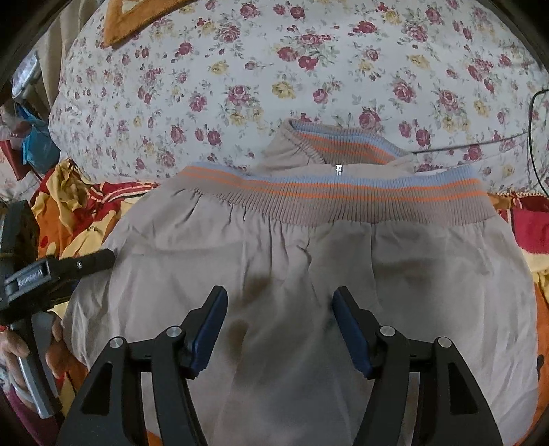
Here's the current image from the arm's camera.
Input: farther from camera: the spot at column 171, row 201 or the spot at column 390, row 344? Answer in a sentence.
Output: That would be the spot at column 171, row 201.
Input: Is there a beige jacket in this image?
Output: Yes.
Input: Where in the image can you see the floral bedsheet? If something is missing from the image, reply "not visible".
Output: column 240, row 86
